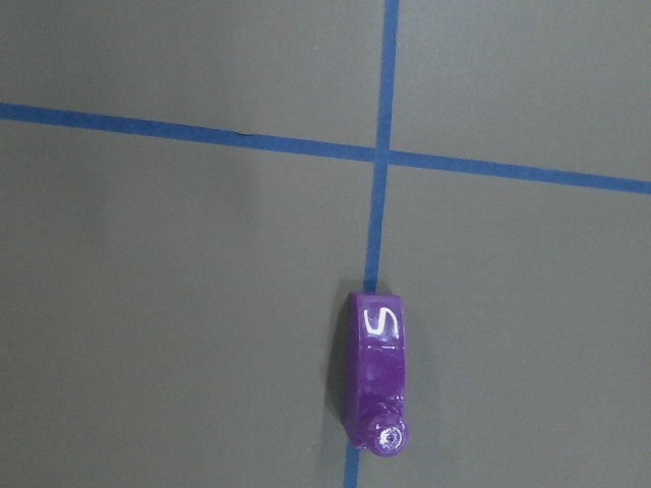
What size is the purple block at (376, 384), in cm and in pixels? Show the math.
Real size ≈ 9.7 cm
Edges: (376, 294), (376, 453)
Size in the image = 453 − 294 = 159 px
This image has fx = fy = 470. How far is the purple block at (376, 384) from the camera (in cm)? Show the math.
Distance from the camera = focal length × real size ÷ size in the image = 470 × 9.7 ÷ 159 = 28.7 cm
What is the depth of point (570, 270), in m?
0.356
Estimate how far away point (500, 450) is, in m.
0.350
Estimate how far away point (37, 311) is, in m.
0.300
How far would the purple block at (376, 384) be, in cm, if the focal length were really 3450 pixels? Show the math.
Distance from the camera = focal length × real size ÷ size in the image = 3450 × 9.7 ÷ 159 = 210.5 cm
